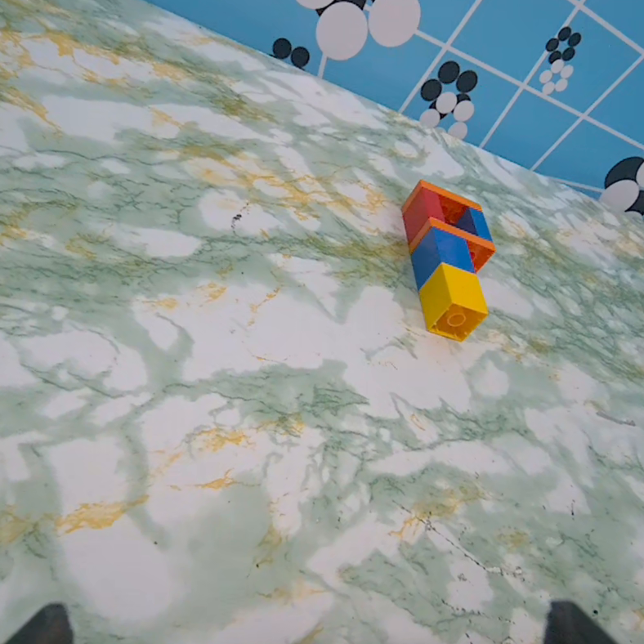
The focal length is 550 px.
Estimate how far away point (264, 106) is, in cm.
50.6
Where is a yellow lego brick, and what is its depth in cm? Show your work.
Location: (453, 294)
Opposite edges: (428, 327), (477, 277)
Apparent span = √((477 − 428)² + (327 − 277)²) = 70 px
Physical span ≈ 5.2 cm
Distance = focal length × physical span ÷ apparent span = 550 × 5.2 ÷ 70 = 40.9 cm
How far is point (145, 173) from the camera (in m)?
0.378
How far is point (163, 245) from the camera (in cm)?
34.3
